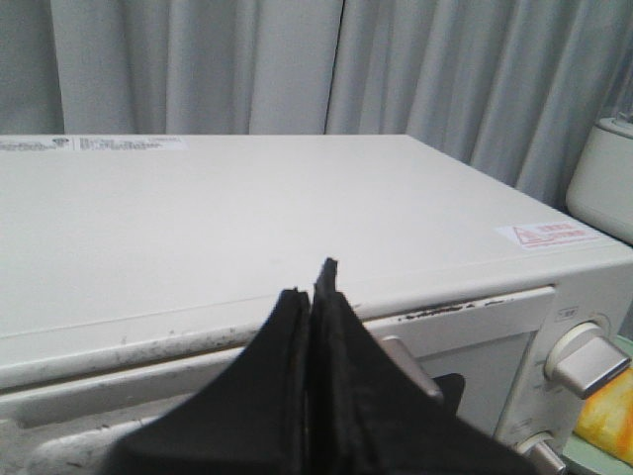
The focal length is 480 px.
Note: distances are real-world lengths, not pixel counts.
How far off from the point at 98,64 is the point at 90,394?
0.375 metres

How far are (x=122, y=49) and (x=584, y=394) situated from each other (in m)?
0.432

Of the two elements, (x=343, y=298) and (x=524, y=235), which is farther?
(x=524, y=235)

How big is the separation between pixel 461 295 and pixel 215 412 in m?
0.141

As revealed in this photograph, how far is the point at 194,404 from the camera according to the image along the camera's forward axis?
0.068 m

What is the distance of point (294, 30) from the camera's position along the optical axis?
494 millimetres

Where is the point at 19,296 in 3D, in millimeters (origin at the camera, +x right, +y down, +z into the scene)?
(-90, 24, 147)

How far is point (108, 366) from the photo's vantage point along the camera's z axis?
0.432 feet

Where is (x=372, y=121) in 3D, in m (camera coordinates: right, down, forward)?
(0.067, -0.114, 0.588)

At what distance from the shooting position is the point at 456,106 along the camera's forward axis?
25.23 inches

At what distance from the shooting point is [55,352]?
0.128m

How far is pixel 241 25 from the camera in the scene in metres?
0.483

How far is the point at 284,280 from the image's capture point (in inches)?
6.82

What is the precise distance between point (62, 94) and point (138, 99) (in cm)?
6.5

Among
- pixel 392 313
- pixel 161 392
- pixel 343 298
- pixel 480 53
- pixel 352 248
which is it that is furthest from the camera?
pixel 480 53

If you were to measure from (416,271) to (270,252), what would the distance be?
2.30 inches

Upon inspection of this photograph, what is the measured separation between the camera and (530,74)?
0.671 meters

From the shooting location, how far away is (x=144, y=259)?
0.174 metres

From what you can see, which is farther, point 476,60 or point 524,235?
point 476,60

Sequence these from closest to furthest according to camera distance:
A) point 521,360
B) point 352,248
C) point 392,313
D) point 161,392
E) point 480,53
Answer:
1. point 161,392
2. point 392,313
3. point 352,248
4. point 521,360
5. point 480,53

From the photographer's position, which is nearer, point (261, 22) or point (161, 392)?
point (161, 392)

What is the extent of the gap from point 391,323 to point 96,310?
0.317 ft

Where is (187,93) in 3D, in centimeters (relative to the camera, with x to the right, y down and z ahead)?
(-12.8, -12.0, 48.0)
